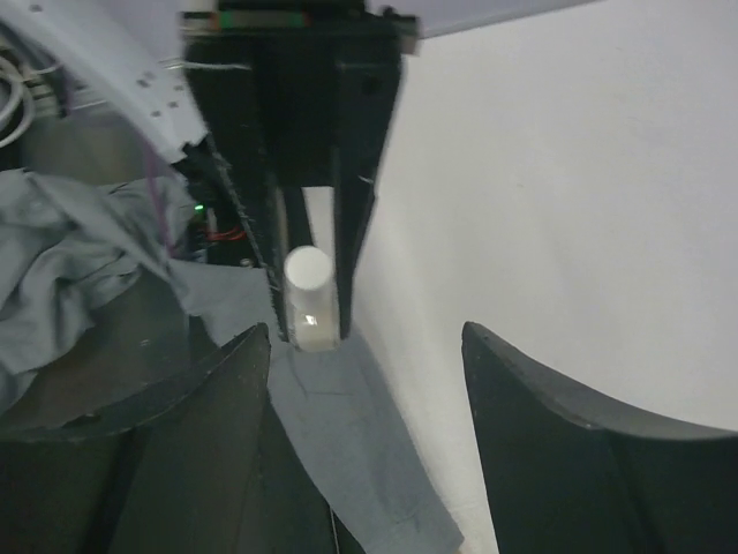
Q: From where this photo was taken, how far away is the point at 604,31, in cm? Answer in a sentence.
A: The point at 604,31 lies at roughly 67.0 cm from the camera.
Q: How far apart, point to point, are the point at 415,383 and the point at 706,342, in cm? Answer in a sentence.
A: Measured in 3D, the distance from the point at 415,383 to the point at 706,342 is 31.5 cm.
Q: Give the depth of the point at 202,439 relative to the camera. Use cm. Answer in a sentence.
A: Looking through the camera, the point at 202,439 is about 9.0 cm away.
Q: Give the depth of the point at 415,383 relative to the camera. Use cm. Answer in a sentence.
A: The point at 415,383 has a depth from the camera of 48.3 cm.
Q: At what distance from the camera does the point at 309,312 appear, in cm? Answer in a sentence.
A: The point at 309,312 lies at roughly 17.8 cm from the camera.
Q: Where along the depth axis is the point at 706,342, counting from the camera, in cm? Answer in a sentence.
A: The estimated depth of the point at 706,342 from the camera is 47.8 cm.
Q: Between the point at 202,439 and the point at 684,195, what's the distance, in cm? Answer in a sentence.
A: distance from the point at 202,439 to the point at 684,195 is roughly 63.9 cm
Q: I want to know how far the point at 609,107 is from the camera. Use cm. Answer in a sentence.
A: The point at 609,107 appears at a camera distance of 61.2 cm.
